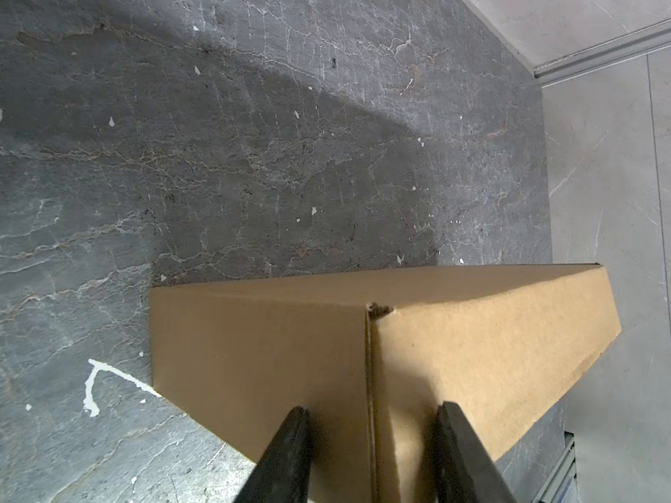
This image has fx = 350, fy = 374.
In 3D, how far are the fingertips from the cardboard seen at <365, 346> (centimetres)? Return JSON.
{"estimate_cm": 3.2}
